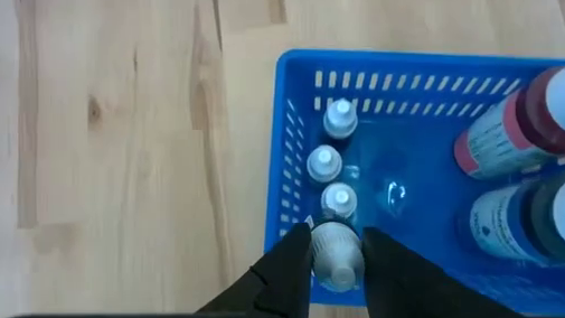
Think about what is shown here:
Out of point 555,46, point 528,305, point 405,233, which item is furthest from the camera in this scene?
point 555,46

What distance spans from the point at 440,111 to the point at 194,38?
160 mm

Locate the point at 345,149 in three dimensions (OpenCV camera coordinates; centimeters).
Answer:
(3.8, -0.6, 21.6)

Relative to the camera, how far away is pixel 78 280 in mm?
213

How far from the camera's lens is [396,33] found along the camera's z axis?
234 mm

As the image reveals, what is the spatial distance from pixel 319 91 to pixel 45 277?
0.625 ft

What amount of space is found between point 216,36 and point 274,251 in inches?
7.49

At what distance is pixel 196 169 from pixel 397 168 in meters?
0.121

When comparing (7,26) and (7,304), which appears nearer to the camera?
(7,304)

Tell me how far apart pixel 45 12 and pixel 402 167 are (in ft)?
0.832

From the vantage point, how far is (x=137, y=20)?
248 mm

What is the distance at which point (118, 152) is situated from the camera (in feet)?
0.749

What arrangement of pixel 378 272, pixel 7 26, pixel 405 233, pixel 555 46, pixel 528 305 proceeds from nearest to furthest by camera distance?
pixel 378 272 < pixel 528 305 < pixel 405 233 < pixel 555 46 < pixel 7 26

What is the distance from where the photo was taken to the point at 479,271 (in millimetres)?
194

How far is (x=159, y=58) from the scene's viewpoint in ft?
0.789

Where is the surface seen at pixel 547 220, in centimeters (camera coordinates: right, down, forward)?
(9.6, 2.2, 12.5)

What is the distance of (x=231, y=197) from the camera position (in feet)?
0.713

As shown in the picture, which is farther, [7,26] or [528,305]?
[7,26]

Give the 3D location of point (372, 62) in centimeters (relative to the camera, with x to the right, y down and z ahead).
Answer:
(4.2, -4.5, 17.0)

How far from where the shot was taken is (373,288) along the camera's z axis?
3.48 inches

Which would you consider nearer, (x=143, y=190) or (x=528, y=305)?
(x=528, y=305)

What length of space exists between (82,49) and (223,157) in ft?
0.392

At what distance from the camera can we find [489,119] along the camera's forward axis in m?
0.168
